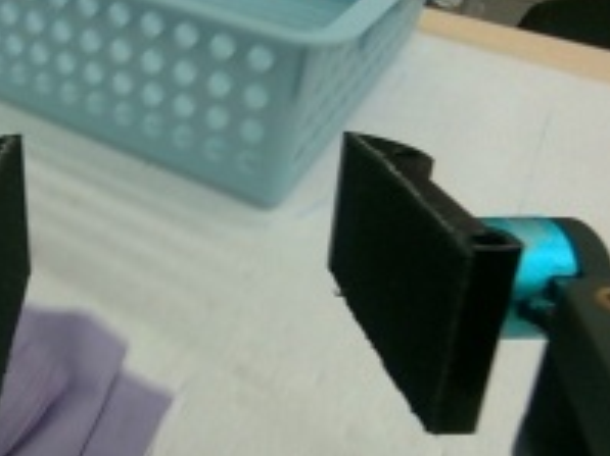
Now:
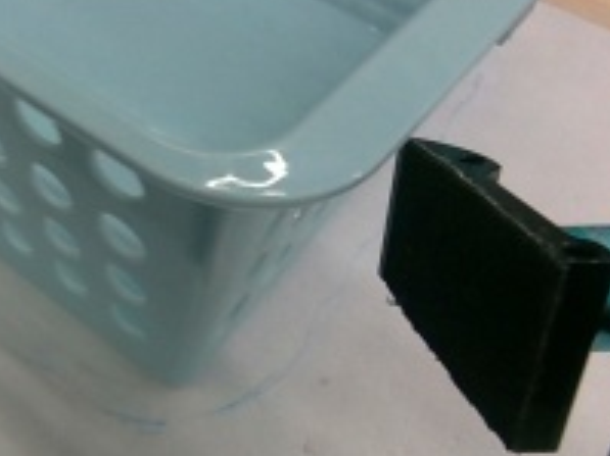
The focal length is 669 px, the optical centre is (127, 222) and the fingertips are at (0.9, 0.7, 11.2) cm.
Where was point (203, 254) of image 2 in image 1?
[297, 90]
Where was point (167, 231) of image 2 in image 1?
[276, 89]
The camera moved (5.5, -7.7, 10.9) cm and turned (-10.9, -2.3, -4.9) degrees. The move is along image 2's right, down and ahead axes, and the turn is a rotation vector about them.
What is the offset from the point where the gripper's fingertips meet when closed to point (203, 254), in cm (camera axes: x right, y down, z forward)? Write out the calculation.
Match in image 1: (297, 90)
Lens distortion: small
With the camera's turn undone = (297, 90) rotated by (10.9, 2.3, 4.9) degrees = (354, -34)
Parallax in y = -34 - 254 = -288 px
Pixels from centre = -34 - 222 = -256 px
Depth = (focal length * move down - pixels from centre * move ahead) / parallax = (669 * (-7.7) - (-256) * 10.9) / (-288) = (-5151.3 - (-2790.4)) / (-288) = -2360.9 / (-288) = 8.2 cm
Right of the camera = (x - centre x) * depth / focal length = (203 - 127) * 8.2 / 669 = 0.9 cm
Down from the camera = (y - centre y) * depth / focal length = (254 - 222) * 8.2 / 669 = 0.4 cm
Offset = (right, down, depth) - fingertips = (0.9, 0.4, 8.2) - (0.9, 0.7, 11.2) = (0.0, -0.3, -3.0) cm
Between the fingers? maybe
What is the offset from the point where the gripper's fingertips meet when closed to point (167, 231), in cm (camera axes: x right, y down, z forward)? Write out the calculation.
Match in image 1: (276, 89)
Lens distortion: small
With the camera's turn undone = (276, 89) rotated by (10.9, 2.3, 4.9) degrees = (331, -37)
Parallax in y = -37 - 231 = -268 px
Pixels from centre = -37 - 222 = -259 px
Depth = (focal length * move down - pixels from centre * move ahead) / parallax = (669 * (-7.7) - (-259) * 10.9) / (-268) = (-5151.3 - (-2823.1)) / (-268) = -2328.2 / (-268) = 8.7 cm
Right of the camera = (x - centre x) * depth / focal length = (167 - 127) * 8.7 / 669 = 0.5 cm
Down from the camera = (y - centre y) * depth / focal length = (231 - 222) * 8.7 / 669 = 0.1 cm
Offset = (right, down, depth) - fingertips = (0.5, 0.1, 8.7) - (0.9, 0.7, 11.2) = (-0.4, -0.6, -2.5) cm
Between the fingers? maybe
